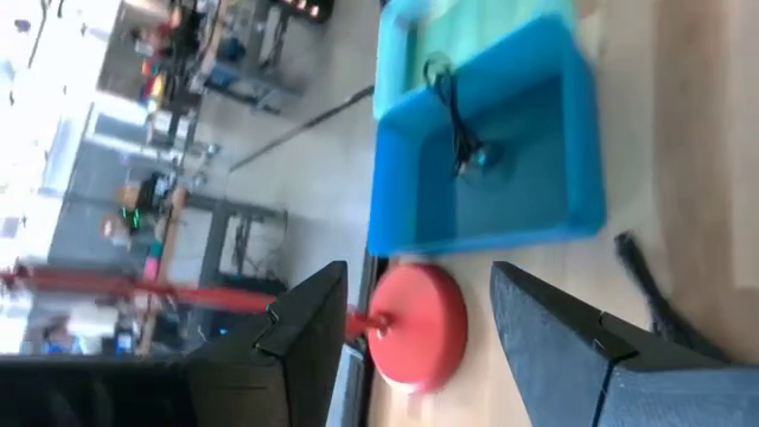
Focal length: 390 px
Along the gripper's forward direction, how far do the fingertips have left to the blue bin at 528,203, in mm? Approximately 263 millimeters.
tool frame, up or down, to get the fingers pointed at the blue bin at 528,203 Down.
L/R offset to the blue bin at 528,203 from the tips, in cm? 13.2 centimeters right.
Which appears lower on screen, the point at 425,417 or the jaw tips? The point at 425,417.
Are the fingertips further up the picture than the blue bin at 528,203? No.
